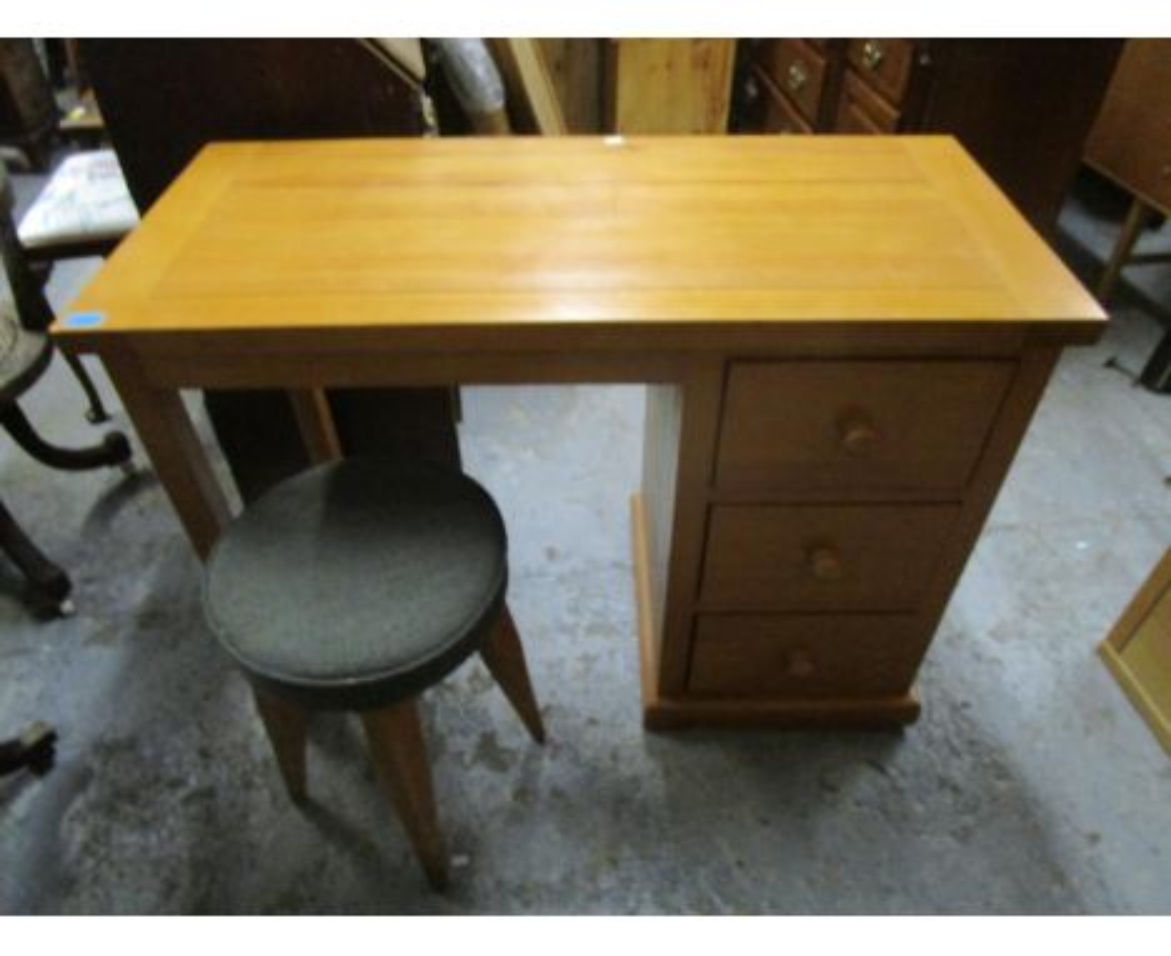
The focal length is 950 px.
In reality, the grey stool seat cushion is 34 cm wide.
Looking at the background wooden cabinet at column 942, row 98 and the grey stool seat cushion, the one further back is the background wooden cabinet.
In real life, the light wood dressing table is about 103 cm long.
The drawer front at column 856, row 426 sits 104 cm from the camera.
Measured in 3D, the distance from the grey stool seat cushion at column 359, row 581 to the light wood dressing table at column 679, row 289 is 47 cm.
